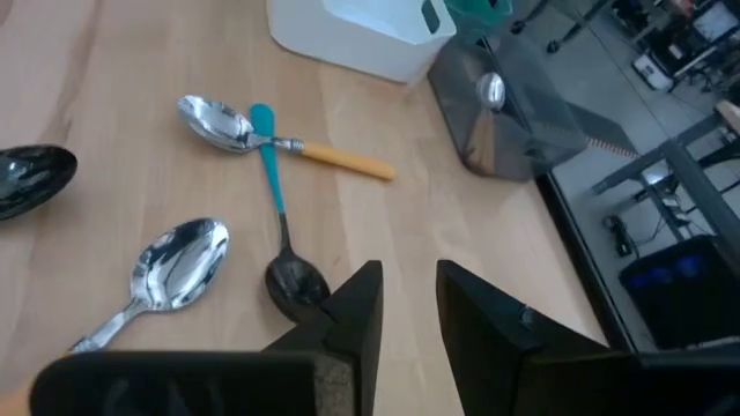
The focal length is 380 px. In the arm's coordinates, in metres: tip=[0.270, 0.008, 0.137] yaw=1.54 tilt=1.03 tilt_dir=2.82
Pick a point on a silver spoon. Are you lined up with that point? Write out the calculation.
Silver spoon: at (178, 264)
Spot straight below the gripper: (274, 372)
Offset right in the image ≈ -0.067 m
Offset up in the image ≈ 0.047 m
Image right, in the arm's axes = (cos(yaw), sin(yaw)) = (cos(1.54), sin(1.54)) = (0.031, 1.000)
Image up, in the arm's axes = (-sin(yaw), cos(yaw)) = (-1.000, 0.031)
Move = offset right * image right + offset up * image up = -0.067 * (0.031, 1.000) + 0.047 * (-1.000, 0.031) = (-0.049, -0.066) m
Goal = tip + move = (0.270, 0.008) + (-0.049, -0.066) = (0.221, -0.058) m
Length of the move = sqrt((-0.049)^2 + (-0.066)^2) = 0.082 m
Lined up (within 0.02 m)? 0.082 >= 0.02, so no
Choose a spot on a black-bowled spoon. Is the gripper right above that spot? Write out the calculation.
Black-bowled spoon: at (294, 279)
Spot straight below the gripper: (274, 372)
Offset right in the image ≈ -0.001 m
Offset up in the image ≈ 0.052 m
Image right, in the arm's axes = (cos(yaw), sin(yaw)) = (cos(1.54), sin(1.54)) = (0.031, 1.000)
Image up, in the arm's axes = (-sin(yaw), cos(yaw)) = (-1.000, 0.031)
Move = offset right * image right + offset up * image up = -0.001 * (0.031, 1.000) + 0.052 * (-1.000, 0.031) = (-0.052, 0.001) m
Goal = tip + move = (0.270, 0.008) + (-0.052, 0.001) = (0.218, 0.009) m
Length of the move = sqrt((-0.052)^2 + 0.001^2) = 0.052 m
Lined up (within 0.02 m)? 0.052 >= 0.02, so no
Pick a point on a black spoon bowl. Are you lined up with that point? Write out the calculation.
Black spoon bowl: at (37, 166)
Spot straight below the gripper: (274, 372)
Offset right in the image ≈ -0.146 m
Offset up in the image ≈ 0.081 m
Image right, in the arm's axes = (cos(yaw), sin(yaw)) = (cos(1.54), sin(1.54)) = (0.031, 1.000)
Image up, in the arm's axes = (-sin(yaw), cos(yaw)) = (-1.000, 0.031)
Move = offset right * image right + offset up * image up = -0.146 * (0.031, 1.000) + 0.081 * (-1.000, 0.031) = (-0.086, -0.143) m
Goal = tip + move = (0.270, 0.008) + (-0.086, -0.143) = (0.184, -0.135) m
Length of the move = sqrt((-0.086)^2 + (-0.143)^2) = 0.167 m
Lined up (within 0.02 m)? 0.167 >= 0.02, so no
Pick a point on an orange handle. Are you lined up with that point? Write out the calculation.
Orange handle: at (365, 165)
Spot straight below the gripper: (274, 372)
Offset right in the image ≈ 0.054 m
Offset up in the image ≈ 0.180 m
Image right, in the arm's axes = (cos(yaw), sin(yaw)) = (cos(1.54), sin(1.54)) = (0.031, 1.000)
Image up, in the arm's axes = (-sin(yaw), cos(yaw)) = (-1.000, 0.031)
Move = offset right * image right + offset up * image up = 0.054 * (0.031, 1.000) + 0.180 * (-1.000, 0.031) = (-0.178, 0.060) m
Goal = tip + move = (0.270, 0.008) + (-0.178, 0.060) = (0.092, 0.068) m
Length of the move = sqrt((-0.178)^2 + 0.060^2) = 0.188 m
Lined up (within 0.02 m)? 0.188 >= 0.02, so no
